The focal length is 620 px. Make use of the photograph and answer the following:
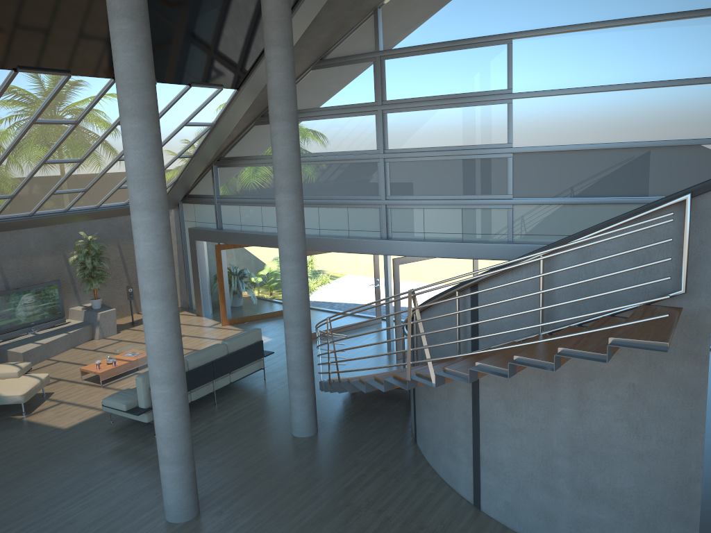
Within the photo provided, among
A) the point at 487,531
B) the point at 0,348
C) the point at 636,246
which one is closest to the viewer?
the point at 636,246

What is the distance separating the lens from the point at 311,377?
8.67m

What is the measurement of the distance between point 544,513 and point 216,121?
31.5 feet

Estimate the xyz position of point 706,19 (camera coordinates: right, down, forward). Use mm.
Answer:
(5168, -3645, 9067)

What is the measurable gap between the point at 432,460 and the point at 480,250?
431cm

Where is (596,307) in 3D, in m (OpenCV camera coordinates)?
(2.09, 0.35, 5.33)

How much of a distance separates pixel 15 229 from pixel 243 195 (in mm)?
4753

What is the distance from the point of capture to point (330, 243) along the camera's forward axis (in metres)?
12.5

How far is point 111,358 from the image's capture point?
39.2ft

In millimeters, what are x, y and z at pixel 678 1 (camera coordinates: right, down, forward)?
(4812, -3962, 9187)

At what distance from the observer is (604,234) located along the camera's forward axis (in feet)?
12.9

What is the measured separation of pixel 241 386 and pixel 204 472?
2961 mm

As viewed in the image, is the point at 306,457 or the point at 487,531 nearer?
the point at 487,531

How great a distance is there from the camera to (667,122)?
9.50 meters

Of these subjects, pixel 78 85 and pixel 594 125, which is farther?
pixel 594 125

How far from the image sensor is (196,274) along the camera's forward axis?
15.6 m

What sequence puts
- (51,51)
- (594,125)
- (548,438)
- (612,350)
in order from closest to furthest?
(612,350), (548,438), (51,51), (594,125)

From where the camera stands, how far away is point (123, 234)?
627 inches

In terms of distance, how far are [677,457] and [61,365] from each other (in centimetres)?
1131

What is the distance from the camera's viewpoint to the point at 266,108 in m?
13.2

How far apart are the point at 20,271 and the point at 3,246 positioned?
0.67 meters

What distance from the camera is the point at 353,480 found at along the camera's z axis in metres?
7.53

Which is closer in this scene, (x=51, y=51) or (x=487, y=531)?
(x=487, y=531)
